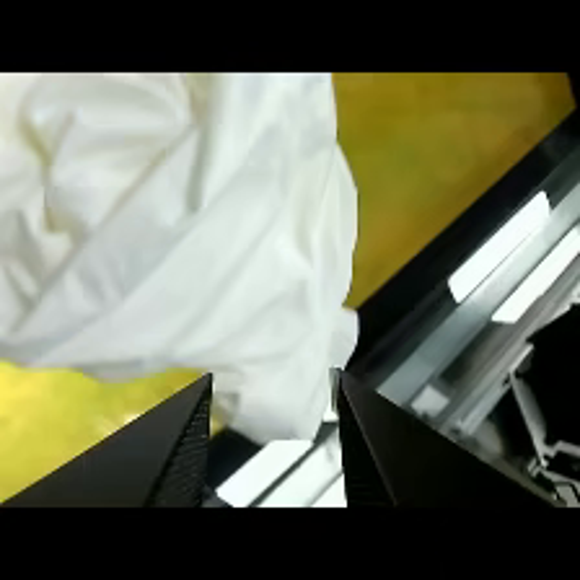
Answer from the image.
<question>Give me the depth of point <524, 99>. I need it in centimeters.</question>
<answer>It's about 66.0 cm away.</answer>
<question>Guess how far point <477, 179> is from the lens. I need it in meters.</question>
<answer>The camera is 0.624 m from point <477, 179>.</answer>
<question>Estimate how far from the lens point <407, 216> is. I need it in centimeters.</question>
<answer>About 56.8 cm.</answer>
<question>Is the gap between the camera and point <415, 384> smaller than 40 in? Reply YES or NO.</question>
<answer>YES.</answer>
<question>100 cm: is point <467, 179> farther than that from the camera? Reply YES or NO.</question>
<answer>NO.</answer>
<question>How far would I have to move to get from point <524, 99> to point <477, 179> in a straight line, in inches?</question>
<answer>About 4.6 in apart.</answer>
